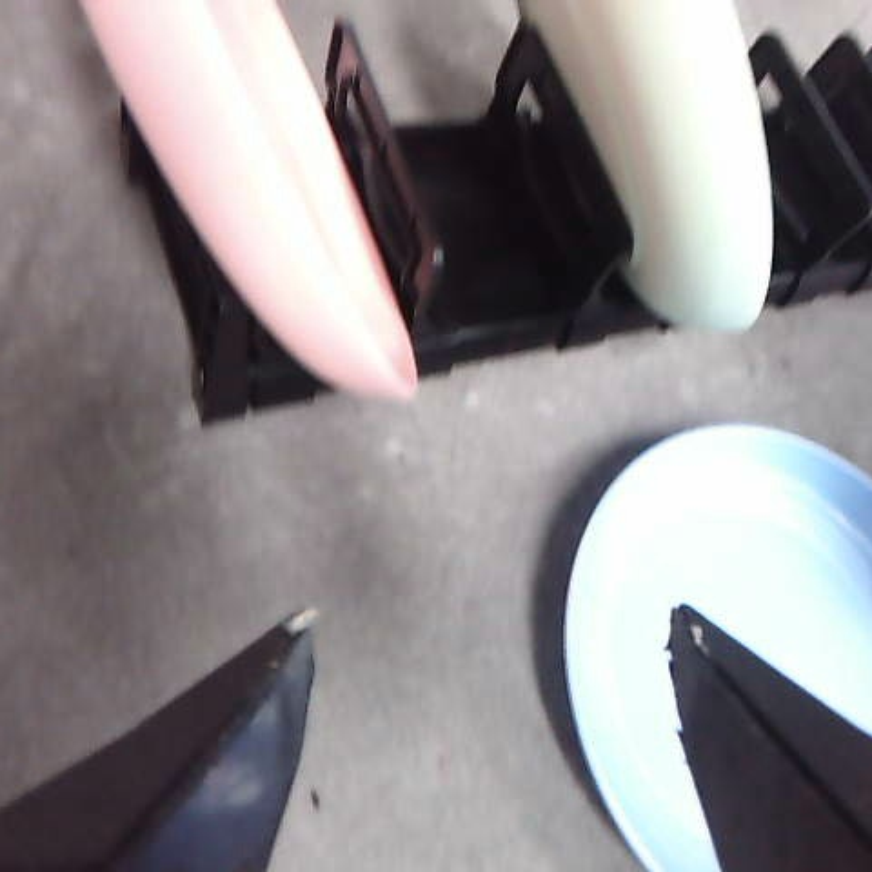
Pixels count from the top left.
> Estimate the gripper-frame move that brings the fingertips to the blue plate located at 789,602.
Right by 131mm, then down by 128mm, then forward by 216mm
